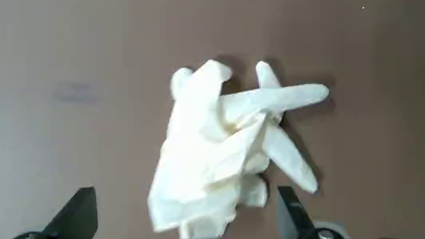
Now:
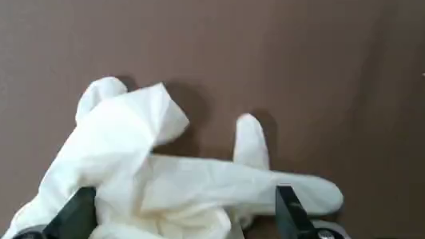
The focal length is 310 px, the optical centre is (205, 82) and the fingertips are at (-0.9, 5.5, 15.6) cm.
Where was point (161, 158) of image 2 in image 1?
[225, 96]
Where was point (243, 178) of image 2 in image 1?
[267, 95]
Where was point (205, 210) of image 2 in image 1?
[253, 116]
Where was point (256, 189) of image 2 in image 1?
[276, 97]
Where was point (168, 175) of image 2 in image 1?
[230, 103]
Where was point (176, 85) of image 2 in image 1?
[223, 57]
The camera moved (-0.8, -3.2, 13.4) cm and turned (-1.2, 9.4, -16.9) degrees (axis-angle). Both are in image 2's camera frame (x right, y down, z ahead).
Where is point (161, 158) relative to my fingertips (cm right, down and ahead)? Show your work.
Same point in image 1: (225, 96)
Lens distortion: small
With the camera's turn undone = (225, 96) rotated by (1.2, -9.4, 16.9) degrees = (171, 87)
Parallax in y = 87 - 158 = -71 px
Pixels from centre = 87 - 82 = 5 px
Depth = (focal length × move down - pixels from centre × move ahead) / parallax = (310 × (-3.2) - 5 × 13.4) / (-71) = (-992 - 67) / (-71) = -1059 / (-71) = 14.9 cm
Right of the camera = (x - centre x) × depth / focal length = (161 - 205) × 14.9 / 310 = -2.1 cm
Down from the camera = (y - centre y) × depth / focal length = (158 - 82) × 14.9 / 310 = 3.7 cm
From the fingertips = (right, down, depth) - fingertips = (-2.1, 3.7, 14.9) - (-0.9, 5.5, 15.6) = (-1.2, -1.8, -0.7) cm
Between the fingers? no
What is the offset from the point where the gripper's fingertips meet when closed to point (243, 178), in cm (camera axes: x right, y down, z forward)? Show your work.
Same point in image 1: (267, 95)
Lens distortion: small
With the camera's turn undone = (267, 95) rotated by (1.2, -9.4, 16.9) degrees = (211, 98)
Parallax in y = 98 - 178 = -80 px
Pixels from centre = 98 - 82 = 16 px
Depth = (focal length × move down - pixels from centre × move ahead) / parallax = (310 × (-3.2) - 16 × 13.4) / (-80) = (-992 - 214.4) / (-80) = -1206.4 / (-80) = 15.1 cm
Right of the camera = (x - centre x) × depth / focal length = (243 - 205) × 15.1 / 310 = 1.9 cm
Down from the camera = (y - centre y) × depth / focal length = (178 - 82) × 15.1 / 310 = 4.7 cm
From the fingertips = (right, down, depth) - fingertips = (1.9, 4.7, 15.1) - (-0.9, 5.5, 15.6) = (2.8, -0.8, -0.5) cm
Between the fingers? maybe
